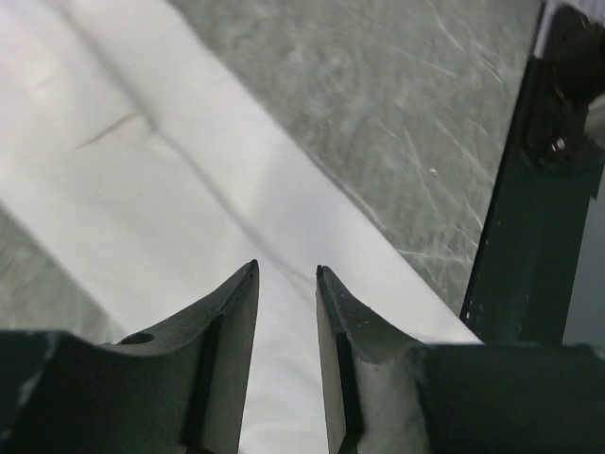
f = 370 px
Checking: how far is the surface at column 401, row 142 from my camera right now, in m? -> Approx. 0.376 meters
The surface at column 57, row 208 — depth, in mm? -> Approx. 296 millimeters
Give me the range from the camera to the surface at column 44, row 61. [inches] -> Approx. 12.1 inches
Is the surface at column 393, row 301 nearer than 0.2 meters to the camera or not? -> No
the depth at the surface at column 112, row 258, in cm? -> Approx. 30.1 centimeters
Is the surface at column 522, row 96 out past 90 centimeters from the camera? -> No
